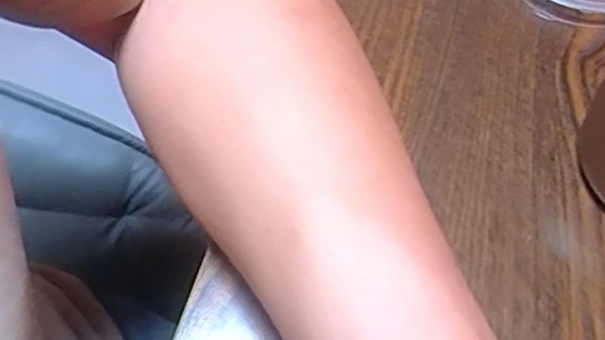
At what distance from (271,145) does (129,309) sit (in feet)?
1.133

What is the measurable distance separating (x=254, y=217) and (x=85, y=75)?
37.6cm

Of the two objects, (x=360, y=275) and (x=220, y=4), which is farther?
(x=220, y=4)

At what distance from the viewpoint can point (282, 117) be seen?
21.2cm

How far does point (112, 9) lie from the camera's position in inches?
9.99

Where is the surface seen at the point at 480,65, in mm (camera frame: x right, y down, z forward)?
(90, -53, 321)

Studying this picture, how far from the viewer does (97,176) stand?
1.740 feet

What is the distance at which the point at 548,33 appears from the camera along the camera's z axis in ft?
1.090

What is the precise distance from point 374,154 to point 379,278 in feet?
0.153

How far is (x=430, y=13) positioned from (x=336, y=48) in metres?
0.129

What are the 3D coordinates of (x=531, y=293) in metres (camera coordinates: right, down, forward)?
(0.089, 0.047, 0.250)

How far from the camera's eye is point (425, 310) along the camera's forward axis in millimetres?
172

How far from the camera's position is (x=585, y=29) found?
1.092ft

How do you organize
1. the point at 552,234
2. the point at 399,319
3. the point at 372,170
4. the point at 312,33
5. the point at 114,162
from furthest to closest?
the point at 114,162 > the point at 552,234 > the point at 312,33 > the point at 372,170 > the point at 399,319

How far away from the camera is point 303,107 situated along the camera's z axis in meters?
0.216

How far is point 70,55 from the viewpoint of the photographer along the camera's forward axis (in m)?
0.521

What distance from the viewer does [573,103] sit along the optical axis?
1.000 feet

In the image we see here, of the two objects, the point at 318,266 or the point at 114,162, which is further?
the point at 114,162

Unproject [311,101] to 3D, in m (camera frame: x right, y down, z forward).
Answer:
(0.003, -0.023, 0.218)

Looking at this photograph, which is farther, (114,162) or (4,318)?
(114,162)

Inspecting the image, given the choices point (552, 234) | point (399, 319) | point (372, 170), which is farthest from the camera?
point (552, 234)

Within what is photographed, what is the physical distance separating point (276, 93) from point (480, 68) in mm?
145
